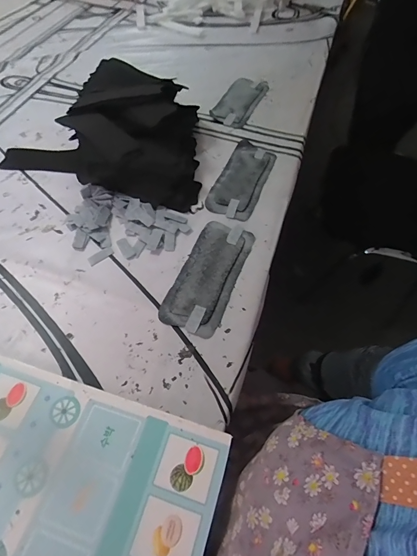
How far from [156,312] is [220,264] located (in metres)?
0.147

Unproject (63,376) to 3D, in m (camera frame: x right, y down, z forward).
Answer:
(-0.212, 0.144, 0.470)

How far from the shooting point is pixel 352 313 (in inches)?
61.76

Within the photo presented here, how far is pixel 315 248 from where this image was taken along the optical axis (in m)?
1.503

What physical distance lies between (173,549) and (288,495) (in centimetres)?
17.3

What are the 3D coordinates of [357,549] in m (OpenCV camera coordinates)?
(0.103, 0.188, 0.223)

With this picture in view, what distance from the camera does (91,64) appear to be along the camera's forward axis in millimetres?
963

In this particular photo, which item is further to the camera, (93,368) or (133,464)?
(93,368)

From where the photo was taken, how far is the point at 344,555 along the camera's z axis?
228mm

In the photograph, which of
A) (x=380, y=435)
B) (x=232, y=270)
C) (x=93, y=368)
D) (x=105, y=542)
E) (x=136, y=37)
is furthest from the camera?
(x=136, y=37)

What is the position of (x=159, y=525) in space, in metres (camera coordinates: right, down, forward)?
(-0.058, 0.293, 0.381)

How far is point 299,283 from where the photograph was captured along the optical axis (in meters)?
1.613

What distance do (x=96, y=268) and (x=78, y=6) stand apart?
1.272 m

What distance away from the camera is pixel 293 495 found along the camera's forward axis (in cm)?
29.7

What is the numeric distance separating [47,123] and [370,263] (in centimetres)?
130.4

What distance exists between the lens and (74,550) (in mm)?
368

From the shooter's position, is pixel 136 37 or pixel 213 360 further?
pixel 136 37

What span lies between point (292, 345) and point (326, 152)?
0.957 metres

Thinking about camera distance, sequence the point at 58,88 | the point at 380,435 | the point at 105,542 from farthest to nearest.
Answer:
the point at 58,88 → the point at 105,542 → the point at 380,435

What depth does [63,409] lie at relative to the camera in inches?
17.37

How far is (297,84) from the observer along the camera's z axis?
0.998 m

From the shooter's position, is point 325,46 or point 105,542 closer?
point 105,542

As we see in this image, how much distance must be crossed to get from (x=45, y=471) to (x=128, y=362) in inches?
6.48
